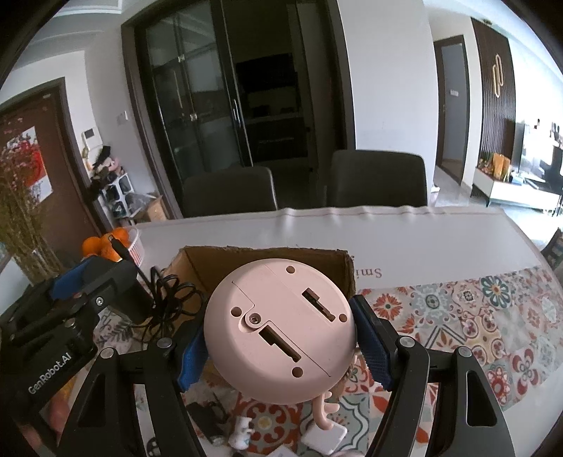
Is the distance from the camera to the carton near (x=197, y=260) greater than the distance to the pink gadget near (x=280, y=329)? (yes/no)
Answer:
Yes.
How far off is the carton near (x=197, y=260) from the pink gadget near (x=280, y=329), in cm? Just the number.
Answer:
24.0
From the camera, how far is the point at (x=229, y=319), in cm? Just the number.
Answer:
7.9
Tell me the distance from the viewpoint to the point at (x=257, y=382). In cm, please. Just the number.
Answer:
6.8
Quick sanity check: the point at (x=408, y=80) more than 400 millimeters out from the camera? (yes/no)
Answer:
Yes.
